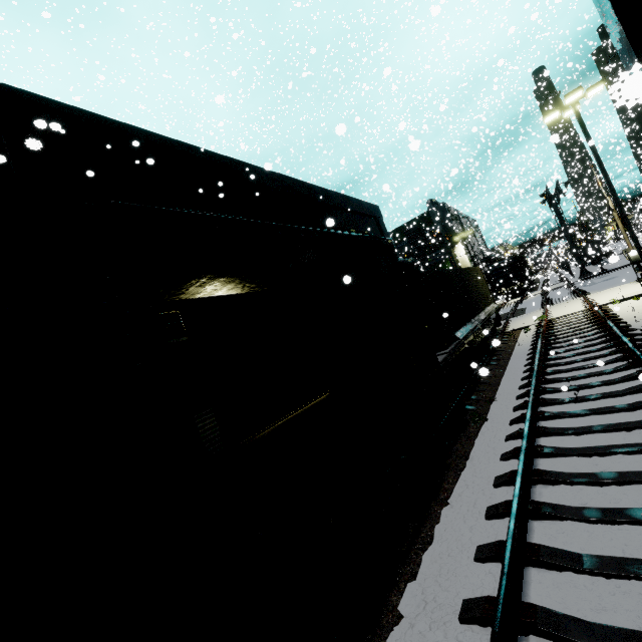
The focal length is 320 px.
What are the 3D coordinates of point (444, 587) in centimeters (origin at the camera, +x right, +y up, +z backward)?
(139, -299, -361)

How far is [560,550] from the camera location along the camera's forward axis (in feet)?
11.1

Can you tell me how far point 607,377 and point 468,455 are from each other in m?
3.99

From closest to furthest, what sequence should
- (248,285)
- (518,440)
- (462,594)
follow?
(462,594)
(518,440)
(248,285)

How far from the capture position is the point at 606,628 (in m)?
2.57

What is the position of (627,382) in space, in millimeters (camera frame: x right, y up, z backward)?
(6433, -1295, -6738)

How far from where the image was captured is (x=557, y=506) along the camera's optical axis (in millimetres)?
3977

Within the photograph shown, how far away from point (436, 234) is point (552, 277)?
4114 cm

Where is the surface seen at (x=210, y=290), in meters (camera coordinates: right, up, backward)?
(-2.31, 0.64, -6.70)

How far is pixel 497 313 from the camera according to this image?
61.4ft

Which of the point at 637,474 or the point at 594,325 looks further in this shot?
the point at 594,325

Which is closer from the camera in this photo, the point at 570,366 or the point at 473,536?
the point at 473,536

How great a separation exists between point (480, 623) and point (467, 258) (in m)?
44.7

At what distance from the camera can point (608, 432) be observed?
17.3 ft

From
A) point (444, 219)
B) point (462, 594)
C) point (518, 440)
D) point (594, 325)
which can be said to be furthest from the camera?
point (444, 219)

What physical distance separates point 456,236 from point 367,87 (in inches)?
1291

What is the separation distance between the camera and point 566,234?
108 ft

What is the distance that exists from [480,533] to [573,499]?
1.25 meters

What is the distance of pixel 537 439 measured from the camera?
19.0 feet

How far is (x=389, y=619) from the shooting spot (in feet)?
11.6

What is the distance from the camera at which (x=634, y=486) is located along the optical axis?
13.0 feet

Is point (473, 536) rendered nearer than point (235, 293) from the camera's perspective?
Yes

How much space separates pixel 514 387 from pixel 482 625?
7.30 meters
